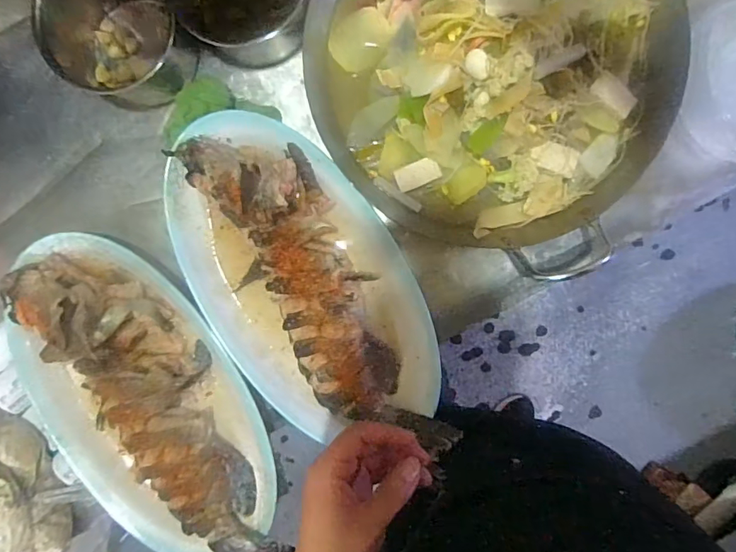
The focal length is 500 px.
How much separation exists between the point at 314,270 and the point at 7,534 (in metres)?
0.457

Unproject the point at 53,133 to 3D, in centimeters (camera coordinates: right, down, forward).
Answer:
(-36.5, -16.5, 58.4)

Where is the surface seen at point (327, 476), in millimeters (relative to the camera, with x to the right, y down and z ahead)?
(-31, 157, 393)

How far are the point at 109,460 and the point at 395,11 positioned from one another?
60.5 cm

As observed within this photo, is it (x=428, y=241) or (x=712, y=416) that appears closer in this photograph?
(x=428, y=241)

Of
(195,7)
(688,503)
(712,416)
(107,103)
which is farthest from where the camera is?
(712,416)

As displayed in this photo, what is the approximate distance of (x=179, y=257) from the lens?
55.8cm

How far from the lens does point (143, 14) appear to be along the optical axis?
22.15 inches

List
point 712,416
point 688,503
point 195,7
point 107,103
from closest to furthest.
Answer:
point 195,7 → point 107,103 → point 688,503 → point 712,416

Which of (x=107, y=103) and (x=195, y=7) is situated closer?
(x=195, y=7)

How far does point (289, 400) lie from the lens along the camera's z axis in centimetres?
58.0

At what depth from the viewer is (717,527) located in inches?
45.75

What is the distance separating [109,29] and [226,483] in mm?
528

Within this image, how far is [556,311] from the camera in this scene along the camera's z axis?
4.484ft

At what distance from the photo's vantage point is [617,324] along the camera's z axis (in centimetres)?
139.2

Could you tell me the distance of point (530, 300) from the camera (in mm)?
1351

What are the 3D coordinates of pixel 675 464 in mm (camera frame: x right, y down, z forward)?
(875, 537, 1419)

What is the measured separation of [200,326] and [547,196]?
16.55 inches

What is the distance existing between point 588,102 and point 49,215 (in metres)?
0.631

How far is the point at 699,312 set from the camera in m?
1.395

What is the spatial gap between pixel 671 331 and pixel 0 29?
5.189 ft

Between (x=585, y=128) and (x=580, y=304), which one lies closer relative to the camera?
(x=585, y=128)

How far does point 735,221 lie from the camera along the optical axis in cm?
134.8
